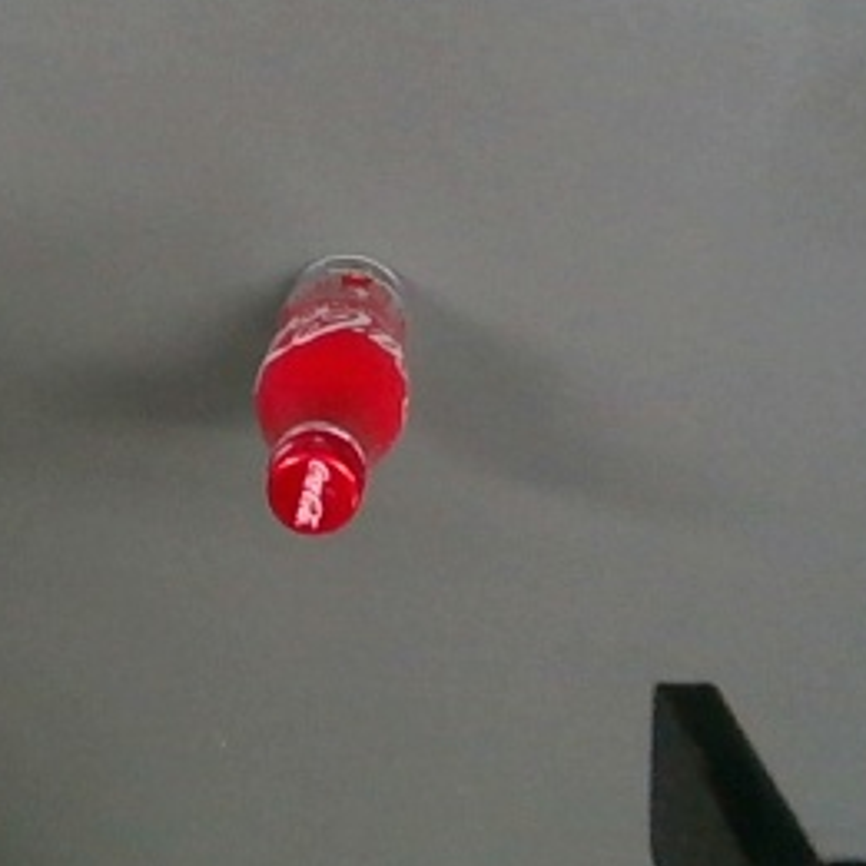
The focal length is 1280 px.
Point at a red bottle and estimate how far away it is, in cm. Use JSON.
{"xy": [330, 393], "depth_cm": 40.6}
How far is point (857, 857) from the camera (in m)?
0.592
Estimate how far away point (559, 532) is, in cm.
56.2
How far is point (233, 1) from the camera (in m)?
0.515
